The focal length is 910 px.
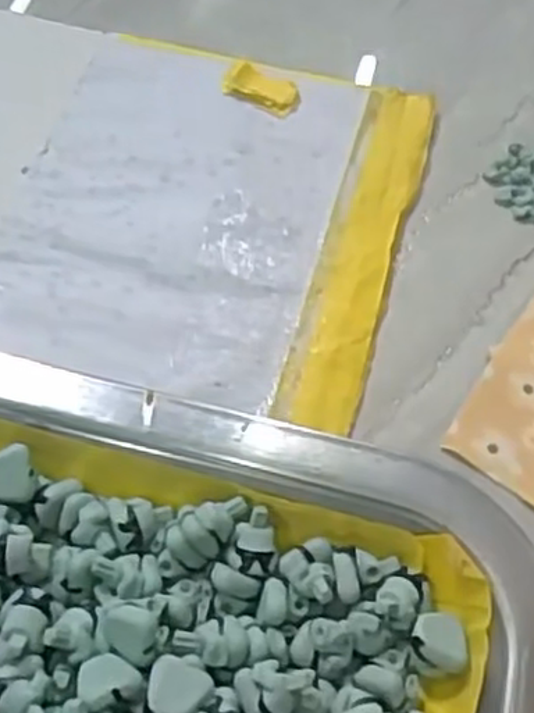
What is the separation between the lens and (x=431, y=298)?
25.1 centimetres

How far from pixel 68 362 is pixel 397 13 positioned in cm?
17.8

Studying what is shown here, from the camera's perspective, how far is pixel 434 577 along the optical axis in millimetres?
198

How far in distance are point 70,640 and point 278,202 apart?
5.29 inches

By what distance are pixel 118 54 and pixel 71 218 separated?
72 millimetres

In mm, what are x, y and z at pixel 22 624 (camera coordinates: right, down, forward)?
(-48, 53, 181)

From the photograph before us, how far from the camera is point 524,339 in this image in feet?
0.799

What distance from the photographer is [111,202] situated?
257 mm

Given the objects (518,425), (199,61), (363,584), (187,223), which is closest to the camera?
(363,584)

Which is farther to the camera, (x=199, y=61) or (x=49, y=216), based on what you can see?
(x=199, y=61)

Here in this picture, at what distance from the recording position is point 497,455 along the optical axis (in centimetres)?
22.6

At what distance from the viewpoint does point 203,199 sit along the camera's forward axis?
25.9 cm

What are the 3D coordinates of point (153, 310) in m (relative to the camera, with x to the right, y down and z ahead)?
(-0.030, -0.012, 0.240)

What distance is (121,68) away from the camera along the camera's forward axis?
0.288 metres

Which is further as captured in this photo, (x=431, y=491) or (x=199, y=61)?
(x=199, y=61)

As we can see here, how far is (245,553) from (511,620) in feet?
0.182

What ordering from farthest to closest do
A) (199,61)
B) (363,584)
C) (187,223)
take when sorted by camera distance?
(199,61) → (187,223) → (363,584)

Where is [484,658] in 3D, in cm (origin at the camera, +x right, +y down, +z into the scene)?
(4.4, 6.1, 18.9)

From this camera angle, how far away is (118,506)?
8.04 inches

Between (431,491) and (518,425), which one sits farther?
(518,425)

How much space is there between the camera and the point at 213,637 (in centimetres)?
18.7

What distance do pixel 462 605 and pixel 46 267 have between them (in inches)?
5.35

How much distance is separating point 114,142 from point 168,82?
0.032 metres
